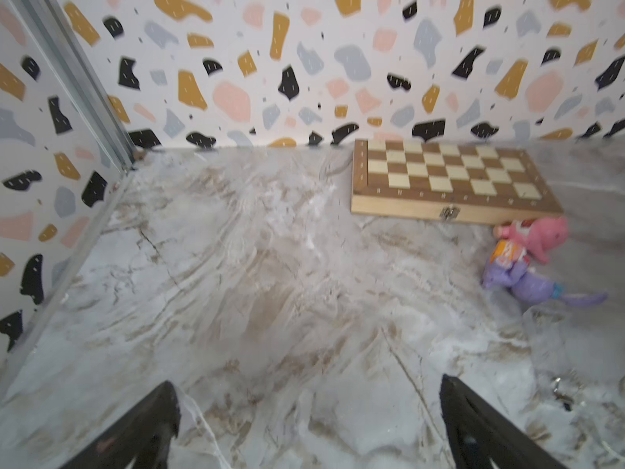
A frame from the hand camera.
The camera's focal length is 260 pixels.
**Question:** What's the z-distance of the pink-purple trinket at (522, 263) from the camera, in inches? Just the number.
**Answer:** 9.8

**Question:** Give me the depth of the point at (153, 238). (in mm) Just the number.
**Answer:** 318

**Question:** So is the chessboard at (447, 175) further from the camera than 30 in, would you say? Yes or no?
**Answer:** No

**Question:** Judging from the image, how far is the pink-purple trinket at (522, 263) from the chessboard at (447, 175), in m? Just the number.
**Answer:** 0.134

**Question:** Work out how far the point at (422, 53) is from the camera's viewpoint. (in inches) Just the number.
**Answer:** 15.0

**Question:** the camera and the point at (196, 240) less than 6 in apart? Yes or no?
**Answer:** No

